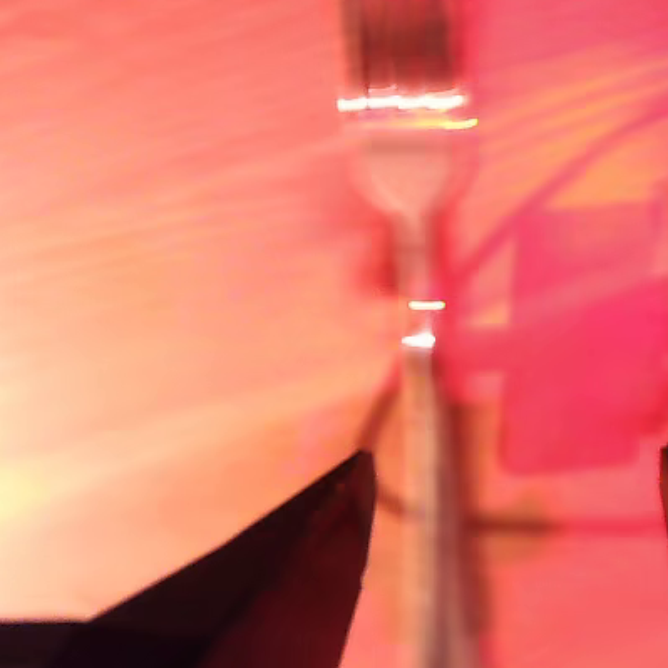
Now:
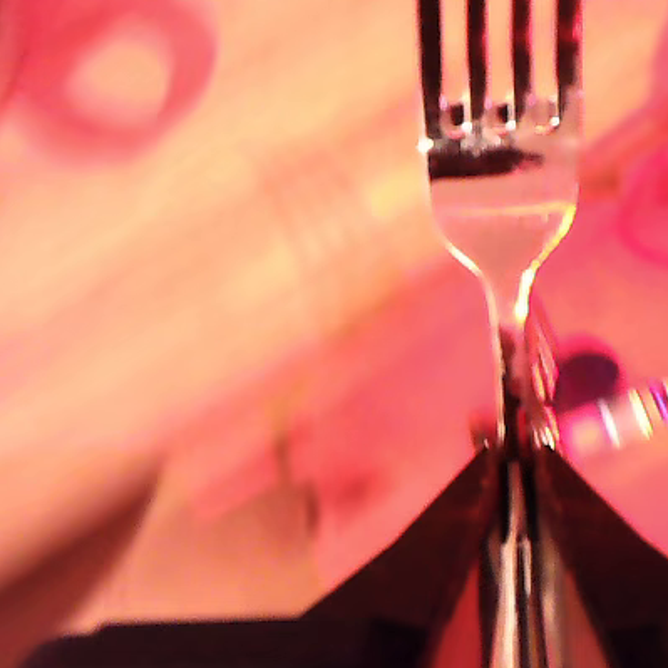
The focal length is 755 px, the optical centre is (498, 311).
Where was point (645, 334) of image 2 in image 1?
out of view
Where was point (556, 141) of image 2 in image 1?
moved
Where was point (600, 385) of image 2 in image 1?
out of view
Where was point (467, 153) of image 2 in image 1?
moved
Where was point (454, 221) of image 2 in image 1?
moved
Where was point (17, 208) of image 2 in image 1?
out of view
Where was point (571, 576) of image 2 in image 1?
on the gripper
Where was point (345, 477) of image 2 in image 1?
out of view
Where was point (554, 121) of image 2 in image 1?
moved
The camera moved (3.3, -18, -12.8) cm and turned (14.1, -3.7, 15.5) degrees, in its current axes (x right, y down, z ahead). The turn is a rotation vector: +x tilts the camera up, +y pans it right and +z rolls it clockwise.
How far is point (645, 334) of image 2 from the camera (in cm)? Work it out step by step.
Same point in image 1: out of view, so can't triangulate
Estimated depth: about 36.0 cm
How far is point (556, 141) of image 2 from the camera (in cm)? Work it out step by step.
Same point in image 1: it moved, so can't triangulate
Estimated depth: about 13.1 cm
